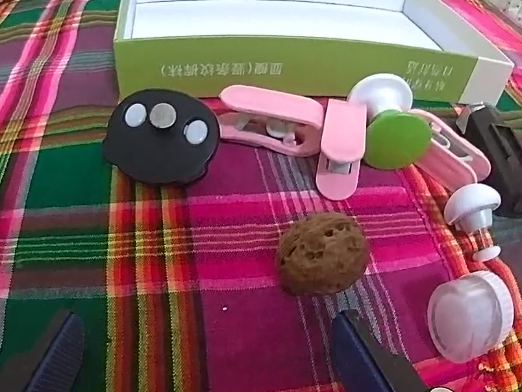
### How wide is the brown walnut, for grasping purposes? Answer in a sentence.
It measures about 2.9 cm.

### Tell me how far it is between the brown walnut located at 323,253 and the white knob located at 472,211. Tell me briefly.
roughly 7.2 cm

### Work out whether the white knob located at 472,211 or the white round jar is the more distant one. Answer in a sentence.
The white knob is further.

